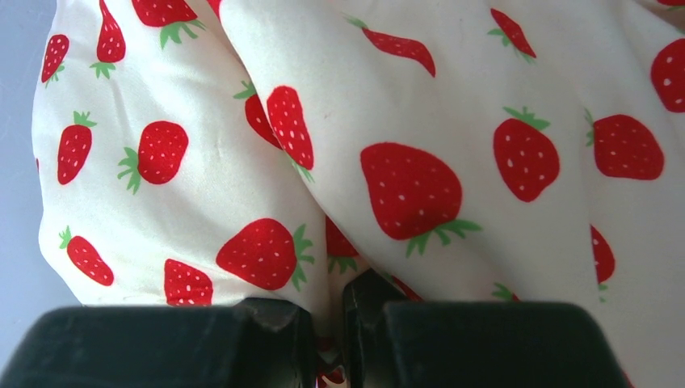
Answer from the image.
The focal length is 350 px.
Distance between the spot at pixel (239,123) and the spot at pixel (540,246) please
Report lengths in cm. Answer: I'd say 8.9 centimeters.
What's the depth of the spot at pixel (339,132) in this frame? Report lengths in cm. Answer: 8.5 centimeters from the camera.
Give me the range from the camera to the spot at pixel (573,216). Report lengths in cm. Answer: Looks like 9.9 centimeters.
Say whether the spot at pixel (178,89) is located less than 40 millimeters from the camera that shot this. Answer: nope
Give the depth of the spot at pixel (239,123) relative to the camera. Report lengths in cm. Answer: 9.5 centimeters from the camera.
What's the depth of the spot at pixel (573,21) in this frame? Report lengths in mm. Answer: About 128 millimeters from the camera.
